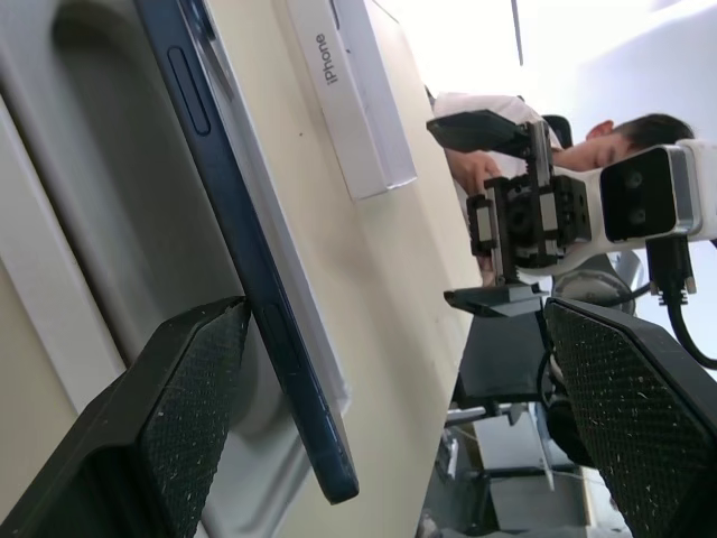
[INFO] camera depth of the surface at column 17, row 56: 8.9 cm.
[INFO] the surface at column 104, row 291 vs the surface at column 561, row 192 closest: The surface at column 104, row 291.
[INFO] depth reading for the surface at column 394, row 168: 36.6 cm.
[INFO] direct distance the surface at column 17, row 56–the surface at column 394, row 168: 29.7 cm.
